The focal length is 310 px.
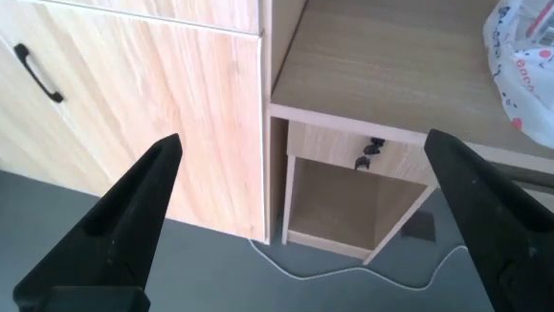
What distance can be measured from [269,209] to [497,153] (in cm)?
50.7

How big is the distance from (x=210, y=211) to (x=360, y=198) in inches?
18.87

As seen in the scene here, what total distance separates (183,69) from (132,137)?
10.39 inches

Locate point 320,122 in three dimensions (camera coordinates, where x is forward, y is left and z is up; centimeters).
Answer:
(48.0, -6.6, 5.0)

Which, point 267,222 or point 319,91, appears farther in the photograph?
point 267,222

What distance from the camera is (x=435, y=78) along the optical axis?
51.9cm

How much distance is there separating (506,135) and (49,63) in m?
0.728

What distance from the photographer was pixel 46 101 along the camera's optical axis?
62.3 centimetres

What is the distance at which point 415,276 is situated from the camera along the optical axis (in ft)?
3.375

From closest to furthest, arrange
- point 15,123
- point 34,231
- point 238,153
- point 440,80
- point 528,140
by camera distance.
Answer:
point 528,140, point 440,80, point 238,153, point 15,123, point 34,231

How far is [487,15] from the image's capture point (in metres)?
0.632

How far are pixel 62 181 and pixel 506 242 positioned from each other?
1.146m

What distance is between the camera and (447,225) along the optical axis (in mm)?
1124

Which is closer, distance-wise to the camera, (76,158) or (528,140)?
(528,140)

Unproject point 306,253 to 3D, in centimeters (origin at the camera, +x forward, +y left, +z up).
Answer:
(105.5, -10.1, -32.9)

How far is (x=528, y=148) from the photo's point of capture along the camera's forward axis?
444mm

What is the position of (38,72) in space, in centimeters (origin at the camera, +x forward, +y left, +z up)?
(55.0, 41.9, 14.8)

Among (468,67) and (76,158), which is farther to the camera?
(76,158)

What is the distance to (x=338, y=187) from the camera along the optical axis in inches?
41.18

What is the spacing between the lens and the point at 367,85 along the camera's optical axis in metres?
0.505

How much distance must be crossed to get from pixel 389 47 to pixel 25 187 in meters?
1.319

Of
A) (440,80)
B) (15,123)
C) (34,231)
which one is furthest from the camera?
(34,231)

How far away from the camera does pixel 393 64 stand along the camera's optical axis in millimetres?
536
